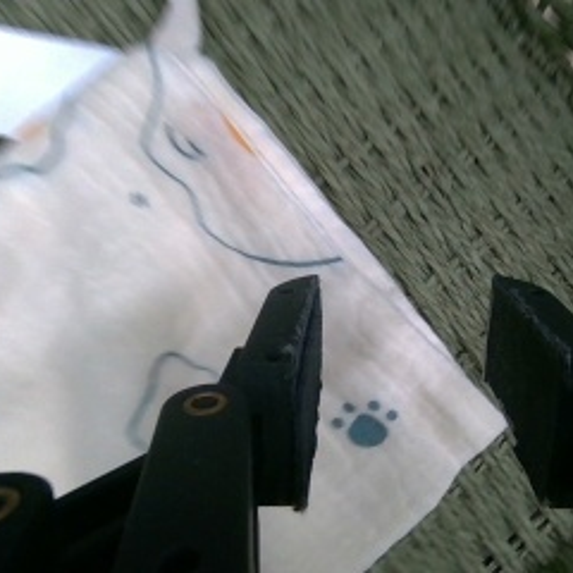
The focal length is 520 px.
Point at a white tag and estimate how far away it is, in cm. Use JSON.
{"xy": [13, 68], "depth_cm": 14.6}
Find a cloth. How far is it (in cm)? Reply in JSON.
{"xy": [77, 280], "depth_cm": 14.1}
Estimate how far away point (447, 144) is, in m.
0.168
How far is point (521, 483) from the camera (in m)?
0.162
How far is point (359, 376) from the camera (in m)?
0.155
